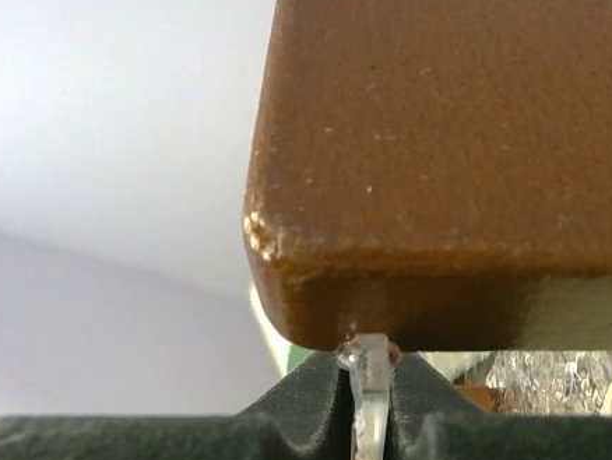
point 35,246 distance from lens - 98.0 cm
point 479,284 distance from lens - 8.0 cm
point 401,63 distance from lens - 9.9 cm
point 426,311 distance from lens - 8.7 cm
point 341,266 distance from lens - 8.0 cm
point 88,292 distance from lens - 97.4 cm
